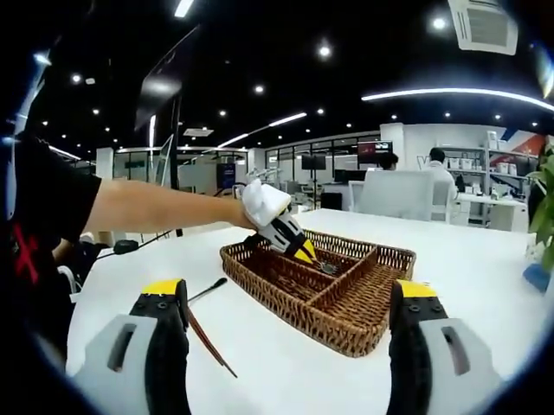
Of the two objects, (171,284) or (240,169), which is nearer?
(171,284)

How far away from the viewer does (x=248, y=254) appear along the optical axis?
1.388 ft

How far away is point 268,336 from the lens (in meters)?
0.191

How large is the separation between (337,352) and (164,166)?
29.85 inches

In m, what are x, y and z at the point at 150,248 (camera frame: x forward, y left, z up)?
(0.457, 0.441, -0.152)

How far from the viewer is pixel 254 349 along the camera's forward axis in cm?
16.6

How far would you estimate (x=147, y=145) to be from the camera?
436.0 centimetres

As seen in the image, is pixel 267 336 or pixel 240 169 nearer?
pixel 267 336

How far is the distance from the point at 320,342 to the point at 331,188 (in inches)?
162.86

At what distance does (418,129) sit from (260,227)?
544.6 cm

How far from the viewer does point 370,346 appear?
0.140 meters

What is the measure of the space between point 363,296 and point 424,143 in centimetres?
527.4

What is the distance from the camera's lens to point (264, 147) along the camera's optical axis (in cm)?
580.7

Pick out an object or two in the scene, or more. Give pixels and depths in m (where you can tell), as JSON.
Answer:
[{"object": "thin dark stick", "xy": [207, 341], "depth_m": 0.167}, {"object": "black cable", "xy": [213, 287]}, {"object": "table", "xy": [468, 251]}]

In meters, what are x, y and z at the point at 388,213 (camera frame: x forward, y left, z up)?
(0.893, -0.556, -0.062)

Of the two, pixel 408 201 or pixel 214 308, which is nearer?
pixel 214 308

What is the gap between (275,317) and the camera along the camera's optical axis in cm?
23.1

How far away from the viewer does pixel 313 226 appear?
2.478ft
